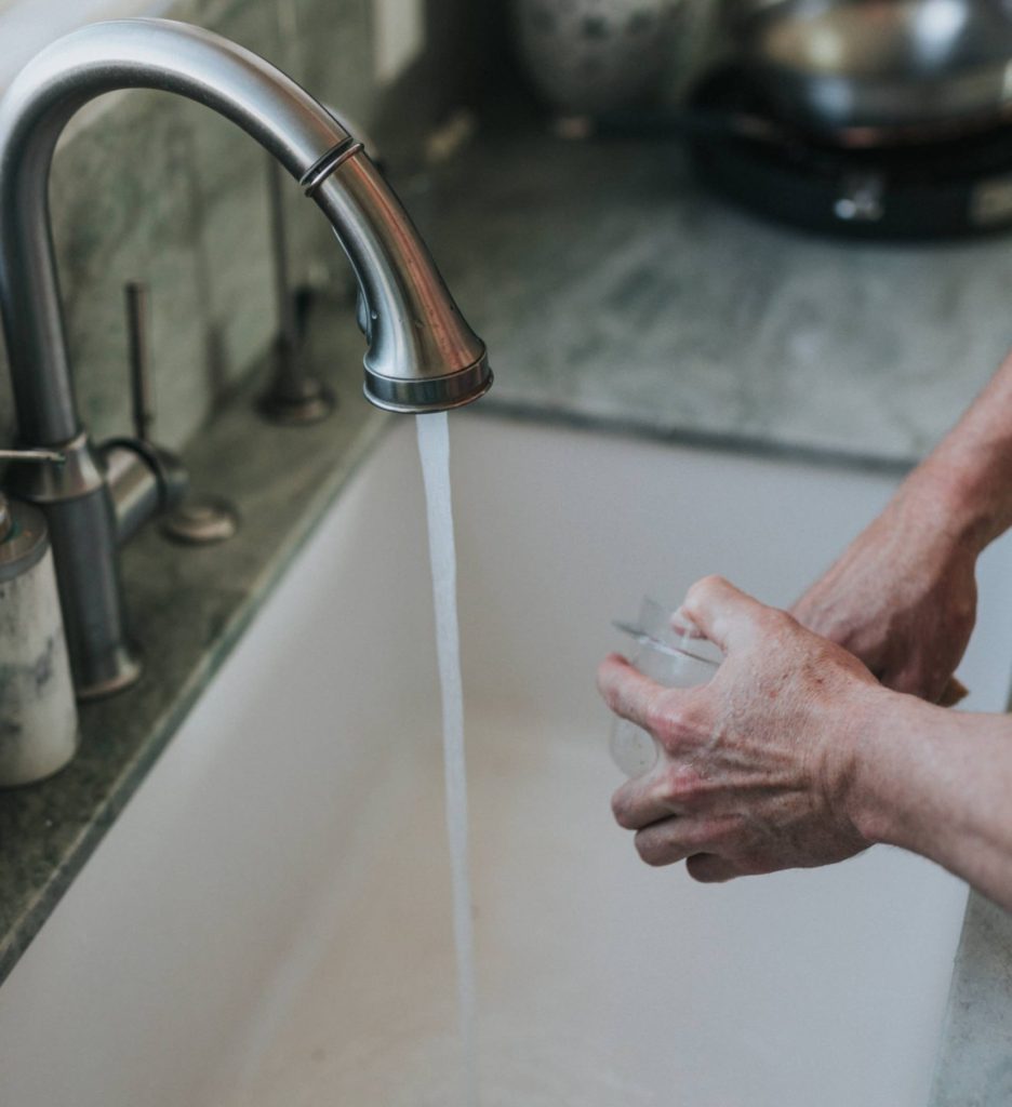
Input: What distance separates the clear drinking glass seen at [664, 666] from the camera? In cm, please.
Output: 97.9 cm.
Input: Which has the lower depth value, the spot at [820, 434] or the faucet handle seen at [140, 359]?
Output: The faucet handle seen at [140, 359].
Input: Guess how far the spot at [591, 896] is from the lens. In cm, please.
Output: 119.9 cm.
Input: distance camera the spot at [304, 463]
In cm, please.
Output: 120.7 cm.
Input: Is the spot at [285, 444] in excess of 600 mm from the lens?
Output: Yes.
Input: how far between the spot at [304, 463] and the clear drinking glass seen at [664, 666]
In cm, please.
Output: 30.2 cm.
